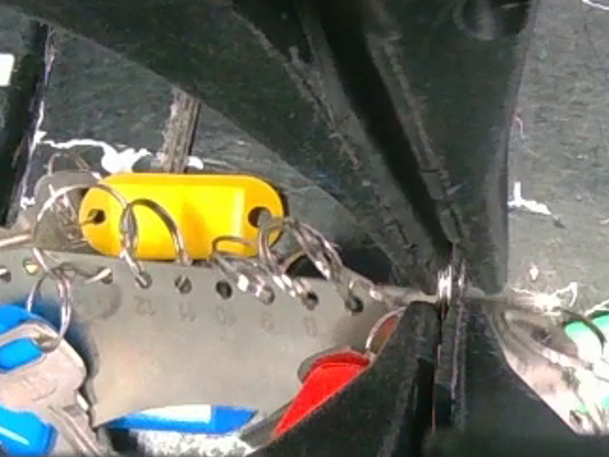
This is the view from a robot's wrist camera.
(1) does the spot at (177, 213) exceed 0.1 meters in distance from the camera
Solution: Yes.
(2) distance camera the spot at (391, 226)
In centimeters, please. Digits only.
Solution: 13.0
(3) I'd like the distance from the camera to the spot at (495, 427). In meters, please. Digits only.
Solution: 0.084
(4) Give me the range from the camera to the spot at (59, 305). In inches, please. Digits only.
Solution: 8.2
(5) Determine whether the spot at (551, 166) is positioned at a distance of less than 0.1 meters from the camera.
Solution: No.
